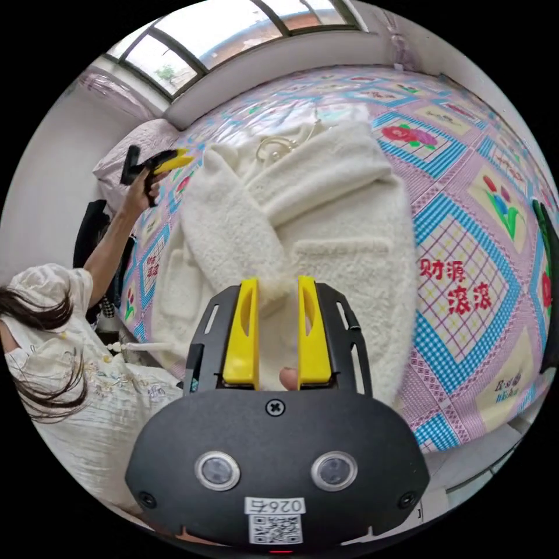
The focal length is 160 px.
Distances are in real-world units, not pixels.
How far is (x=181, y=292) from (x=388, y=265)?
16.65 inches

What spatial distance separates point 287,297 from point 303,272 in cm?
4.5

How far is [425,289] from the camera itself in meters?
0.190

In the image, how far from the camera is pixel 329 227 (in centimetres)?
24.8

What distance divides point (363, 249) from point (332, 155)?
0.653 feet

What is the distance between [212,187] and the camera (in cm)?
32.9

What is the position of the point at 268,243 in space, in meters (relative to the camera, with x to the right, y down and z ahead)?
(-0.016, -0.059, 0.240)

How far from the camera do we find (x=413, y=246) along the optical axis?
0.618 feet

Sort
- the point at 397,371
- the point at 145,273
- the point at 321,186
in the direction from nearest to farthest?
1. the point at 397,371
2. the point at 321,186
3. the point at 145,273

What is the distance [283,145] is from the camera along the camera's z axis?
33.4cm

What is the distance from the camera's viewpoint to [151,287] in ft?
1.610

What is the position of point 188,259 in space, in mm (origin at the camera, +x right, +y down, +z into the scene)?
(-211, -56, 347)

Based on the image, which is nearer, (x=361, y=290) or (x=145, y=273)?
(x=361, y=290)

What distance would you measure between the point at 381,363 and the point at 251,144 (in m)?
0.623

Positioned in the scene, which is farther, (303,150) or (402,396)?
(303,150)

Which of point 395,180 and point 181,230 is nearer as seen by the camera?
point 395,180

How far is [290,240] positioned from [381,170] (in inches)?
8.12

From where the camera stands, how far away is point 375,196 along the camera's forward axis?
22.7 centimetres

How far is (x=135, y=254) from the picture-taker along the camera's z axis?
2.142 feet

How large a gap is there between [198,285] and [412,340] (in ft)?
1.337

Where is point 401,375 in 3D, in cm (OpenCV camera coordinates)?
(15.6, 11.8, 15.8)

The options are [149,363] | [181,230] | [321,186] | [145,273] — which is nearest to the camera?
[321,186]

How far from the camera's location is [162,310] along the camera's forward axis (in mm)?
374
